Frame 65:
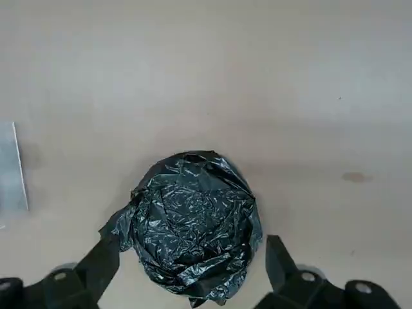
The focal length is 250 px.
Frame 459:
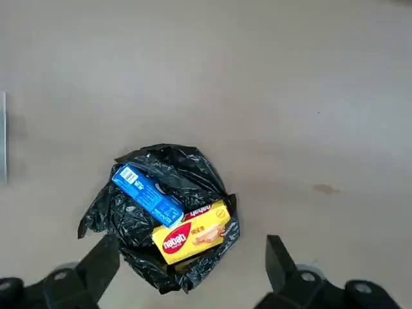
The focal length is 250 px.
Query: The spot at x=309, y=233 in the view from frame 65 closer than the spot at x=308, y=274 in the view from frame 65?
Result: nope
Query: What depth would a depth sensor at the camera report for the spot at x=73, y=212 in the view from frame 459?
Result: about 65.0 cm
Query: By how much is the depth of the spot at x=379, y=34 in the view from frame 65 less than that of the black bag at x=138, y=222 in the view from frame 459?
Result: 12.4 cm
